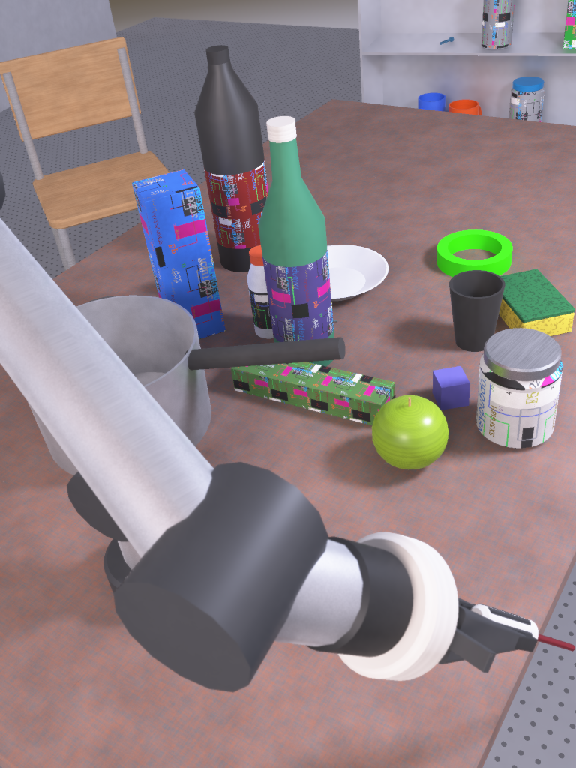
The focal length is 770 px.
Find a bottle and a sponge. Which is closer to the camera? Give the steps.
Bottle: pixel (232, 159), depth: about 106.4 cm
Sponge: pixel (535, 304), depth: about 96.5 cm
Compare the depths: 96.5 < 106.4
Answer: sponge
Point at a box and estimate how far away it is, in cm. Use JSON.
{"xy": [316, 388], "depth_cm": 87.8}
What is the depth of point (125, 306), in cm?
93.2
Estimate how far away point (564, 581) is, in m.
0.70
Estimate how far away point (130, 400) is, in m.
0.41
